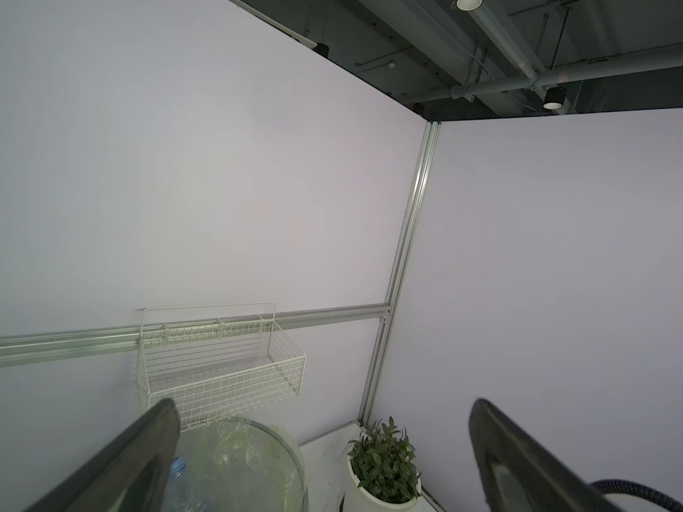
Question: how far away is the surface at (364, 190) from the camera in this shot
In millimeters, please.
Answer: 767 millimeters

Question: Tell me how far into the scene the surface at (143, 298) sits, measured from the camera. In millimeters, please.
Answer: 495 millimeters

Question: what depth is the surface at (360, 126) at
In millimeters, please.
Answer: 699 millimeters

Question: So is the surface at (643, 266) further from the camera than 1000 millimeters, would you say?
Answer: no

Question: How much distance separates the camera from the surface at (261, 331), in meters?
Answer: 0.664 meters

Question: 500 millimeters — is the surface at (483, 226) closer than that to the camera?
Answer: no

